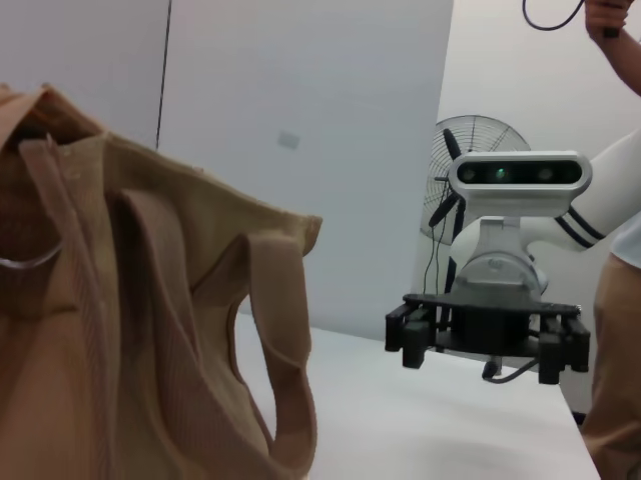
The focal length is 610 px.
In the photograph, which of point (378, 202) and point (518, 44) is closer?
point (378, 202)

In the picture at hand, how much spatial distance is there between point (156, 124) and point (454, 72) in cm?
172.0

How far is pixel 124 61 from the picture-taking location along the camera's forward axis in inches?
31.45

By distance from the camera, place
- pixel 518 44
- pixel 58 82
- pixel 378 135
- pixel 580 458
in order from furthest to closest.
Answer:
pixel 518 44 → pixel 378 135 → pixel 58 82 → pixel 580 458

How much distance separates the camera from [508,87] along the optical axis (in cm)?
235.6

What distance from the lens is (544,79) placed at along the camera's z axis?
233.5cm

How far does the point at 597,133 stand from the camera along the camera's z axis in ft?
7.670

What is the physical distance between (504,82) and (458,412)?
1968 millimetres

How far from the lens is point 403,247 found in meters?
0.900

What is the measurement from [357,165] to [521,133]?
5.514ft

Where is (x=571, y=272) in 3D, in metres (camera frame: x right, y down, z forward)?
(1.000, 0.116, 2.390)

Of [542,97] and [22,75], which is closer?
[22,75]

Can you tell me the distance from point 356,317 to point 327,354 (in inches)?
5.41

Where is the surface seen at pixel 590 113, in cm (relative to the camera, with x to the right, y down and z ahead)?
(104.6, -49.0, 233.2)

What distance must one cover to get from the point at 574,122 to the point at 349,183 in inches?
69.33

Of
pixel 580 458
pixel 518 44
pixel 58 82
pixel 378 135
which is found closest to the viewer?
pixel 580 458

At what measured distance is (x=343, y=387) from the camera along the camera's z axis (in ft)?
2.243

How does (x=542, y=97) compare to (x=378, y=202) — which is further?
(x=542, y=97)

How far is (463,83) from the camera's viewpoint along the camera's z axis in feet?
7.800

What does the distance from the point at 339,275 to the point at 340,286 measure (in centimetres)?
1.7

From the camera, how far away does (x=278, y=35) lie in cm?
88.3

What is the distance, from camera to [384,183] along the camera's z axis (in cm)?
89.3

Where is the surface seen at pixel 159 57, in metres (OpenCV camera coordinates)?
(-0.225, -0.271, 0.896)
